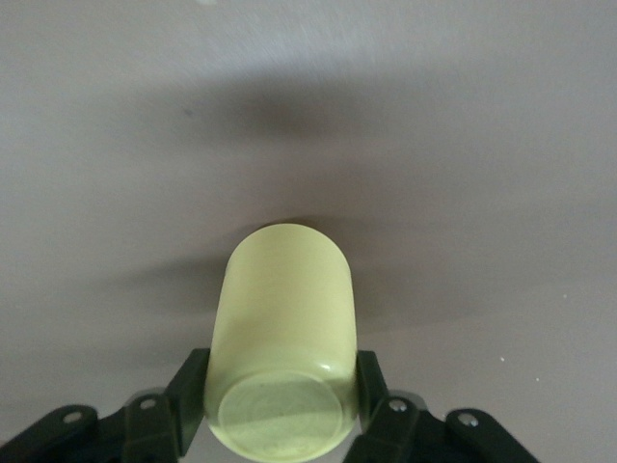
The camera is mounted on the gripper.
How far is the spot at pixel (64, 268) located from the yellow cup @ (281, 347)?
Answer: 15.5 cm
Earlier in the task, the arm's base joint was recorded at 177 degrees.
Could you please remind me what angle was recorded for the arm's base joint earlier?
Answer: 177 degrees
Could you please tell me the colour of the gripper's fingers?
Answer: Black
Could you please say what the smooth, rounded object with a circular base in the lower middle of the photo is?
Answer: A cup
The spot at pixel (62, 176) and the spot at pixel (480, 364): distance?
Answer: 27.0 cm
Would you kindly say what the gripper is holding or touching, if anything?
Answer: A pale yellow cup
